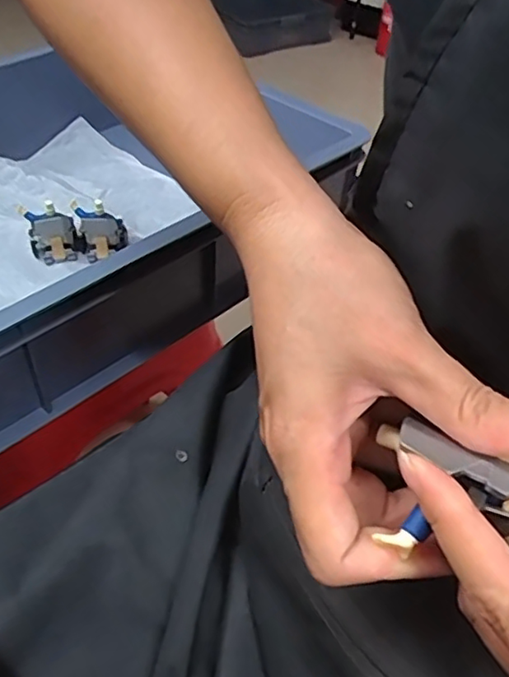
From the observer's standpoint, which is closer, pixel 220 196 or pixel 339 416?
pixel 339 416

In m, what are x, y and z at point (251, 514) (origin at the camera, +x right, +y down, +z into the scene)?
(-0.001, 0.075, 0.256)

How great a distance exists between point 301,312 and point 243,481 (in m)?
0.117

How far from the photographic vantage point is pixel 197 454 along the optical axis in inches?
11.32

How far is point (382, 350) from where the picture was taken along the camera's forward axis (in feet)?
0.567

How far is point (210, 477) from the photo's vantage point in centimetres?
27.8

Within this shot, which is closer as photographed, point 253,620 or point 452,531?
point 452,531

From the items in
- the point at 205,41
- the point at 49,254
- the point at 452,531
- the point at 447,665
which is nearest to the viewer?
the point at 452,531

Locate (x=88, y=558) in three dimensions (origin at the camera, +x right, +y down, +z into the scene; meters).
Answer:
(-0.072, 0.095, 0.258)

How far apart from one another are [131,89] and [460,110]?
0.404ft

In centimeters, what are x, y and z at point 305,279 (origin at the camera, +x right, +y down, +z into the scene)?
(1.5, -1.7, 17.8)

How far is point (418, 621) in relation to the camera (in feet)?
0.654

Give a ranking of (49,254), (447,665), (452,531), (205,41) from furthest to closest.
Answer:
1. (49,254)
2. (205,41)
3. (447,665)
4. (452,531)

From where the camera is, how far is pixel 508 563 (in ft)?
0.487

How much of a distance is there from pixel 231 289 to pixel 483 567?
48.2 centimetres

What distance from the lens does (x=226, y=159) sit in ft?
0.645

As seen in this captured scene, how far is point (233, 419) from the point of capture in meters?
0.296

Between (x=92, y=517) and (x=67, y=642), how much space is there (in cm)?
5.1

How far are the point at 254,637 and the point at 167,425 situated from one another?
105 millimetres

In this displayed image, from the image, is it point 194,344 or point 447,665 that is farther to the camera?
point 194,344

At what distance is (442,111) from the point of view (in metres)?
0.155

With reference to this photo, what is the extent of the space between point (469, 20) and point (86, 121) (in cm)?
76.8

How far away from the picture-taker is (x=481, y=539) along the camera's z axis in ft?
0.500
